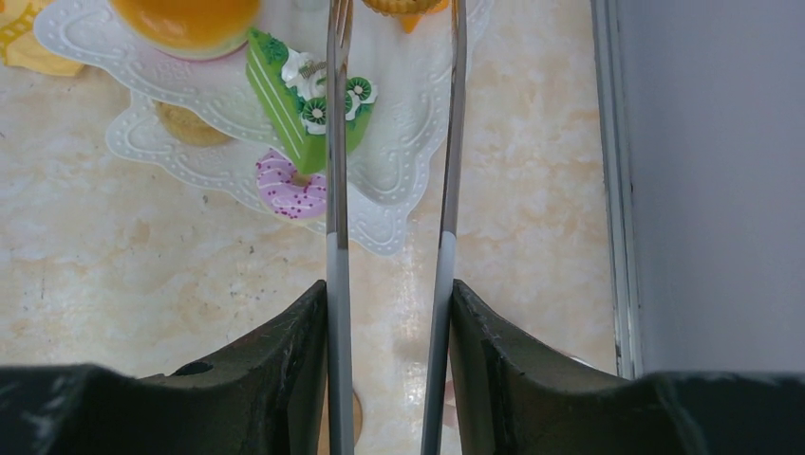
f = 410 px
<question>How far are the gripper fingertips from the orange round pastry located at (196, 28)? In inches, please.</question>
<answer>The orange round pastry located at (196, 28) lies roughly 6.0 in from the fingertips.</answer>
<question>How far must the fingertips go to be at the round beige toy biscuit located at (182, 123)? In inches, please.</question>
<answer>The separation between the fingertips and the round beige toy biscuit located at (182, 123) measures 9.6 in.</answer>
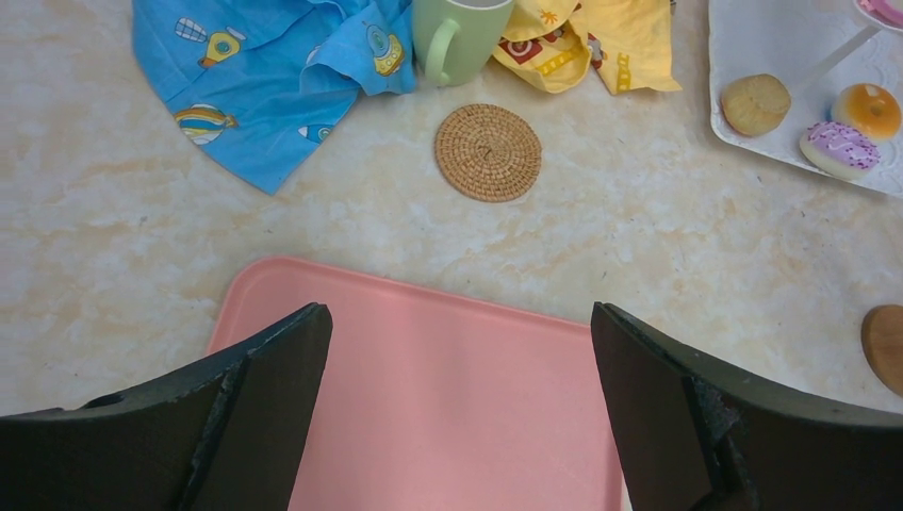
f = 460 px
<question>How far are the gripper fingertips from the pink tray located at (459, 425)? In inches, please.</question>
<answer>The pink tray located at (459, 425) lies roughly 8.3 in from the fingertips.</answer>
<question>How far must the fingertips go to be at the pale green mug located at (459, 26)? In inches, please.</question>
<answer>The separation between the fingertips and the pale green mug located at (459, 26) measures 10.9 in.</answer>
